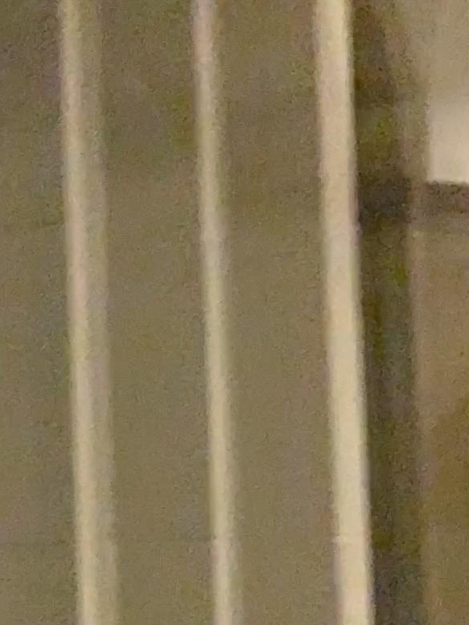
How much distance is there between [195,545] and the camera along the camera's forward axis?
2087 millimetres

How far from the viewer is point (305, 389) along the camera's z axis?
7.50 ft

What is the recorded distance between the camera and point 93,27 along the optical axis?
85.3 inches

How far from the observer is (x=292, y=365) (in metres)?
2.29

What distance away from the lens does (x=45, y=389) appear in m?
2.00

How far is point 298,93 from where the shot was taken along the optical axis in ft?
7.75

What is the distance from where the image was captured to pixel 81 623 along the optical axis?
196 cm

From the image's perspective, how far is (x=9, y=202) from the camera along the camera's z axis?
207 centimetres
